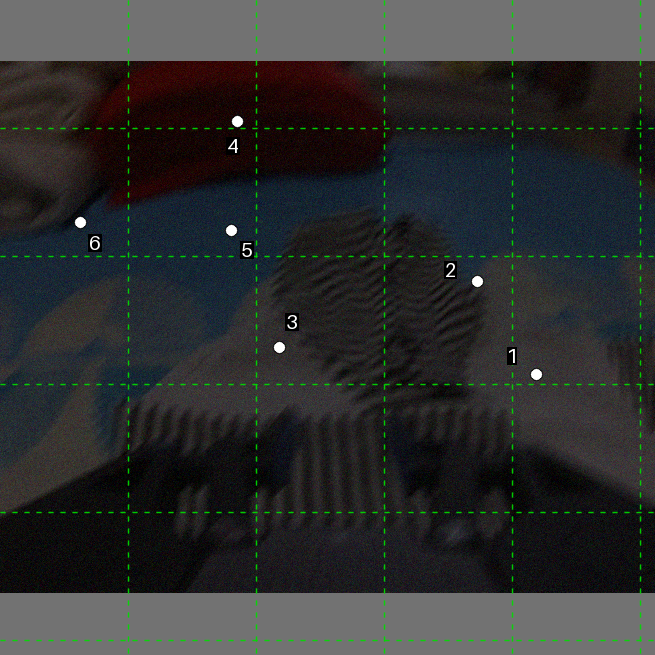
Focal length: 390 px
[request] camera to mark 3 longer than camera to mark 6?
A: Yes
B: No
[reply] B
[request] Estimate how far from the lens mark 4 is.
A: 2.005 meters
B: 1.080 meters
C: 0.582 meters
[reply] C
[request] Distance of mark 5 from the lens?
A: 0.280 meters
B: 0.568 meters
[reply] B
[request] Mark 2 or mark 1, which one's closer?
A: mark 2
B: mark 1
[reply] B
